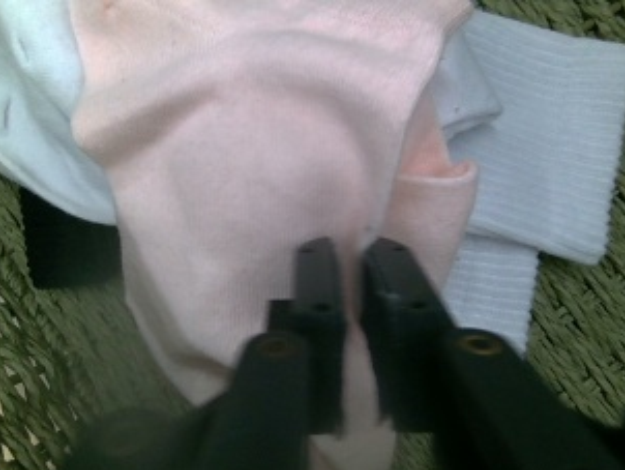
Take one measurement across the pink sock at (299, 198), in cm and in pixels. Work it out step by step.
Actual span ≈ 7.5 cm
Opposite edges: (116, 202), (472, 195)
Span in the image = √((472 - 116)² + (202 - 195)²) = 356 px
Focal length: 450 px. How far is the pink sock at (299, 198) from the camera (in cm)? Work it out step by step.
Depth = focal length · actual span / span in the image = 450 · 7.5 / 356 = 9.5 cm
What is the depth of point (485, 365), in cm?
6.4
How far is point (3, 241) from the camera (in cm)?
15.9
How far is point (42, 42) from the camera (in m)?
0.114
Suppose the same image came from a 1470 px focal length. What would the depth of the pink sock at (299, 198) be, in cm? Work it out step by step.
Depth = focal length · actual span / span in the image = 1470 · 7.5 / 356 = 31.0 cm
